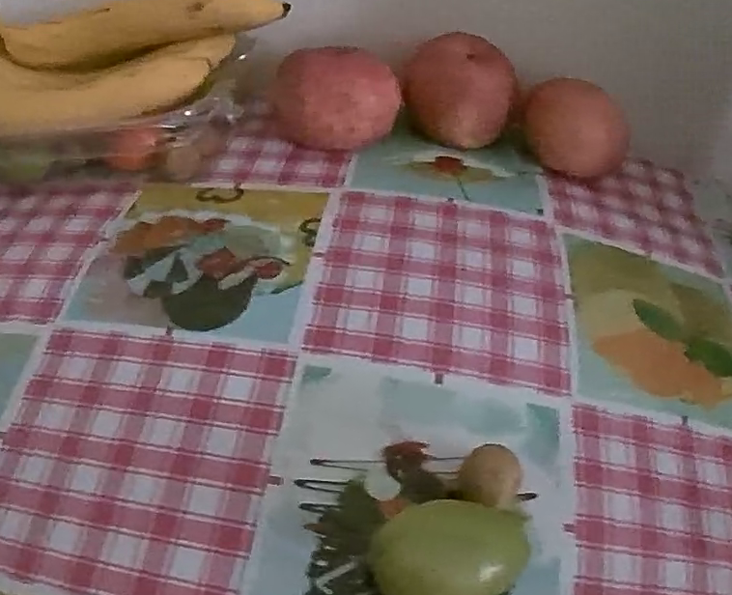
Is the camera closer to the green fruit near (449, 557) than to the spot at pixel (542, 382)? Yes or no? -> yes
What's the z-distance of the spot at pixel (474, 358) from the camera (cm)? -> ~26.3 centimeters
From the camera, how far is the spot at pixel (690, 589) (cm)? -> ~19.5 centimeters
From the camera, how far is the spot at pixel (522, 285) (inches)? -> ~11.6 inches
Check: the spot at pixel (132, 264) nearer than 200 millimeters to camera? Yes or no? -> no
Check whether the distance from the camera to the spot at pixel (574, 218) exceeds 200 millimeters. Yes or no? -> yes
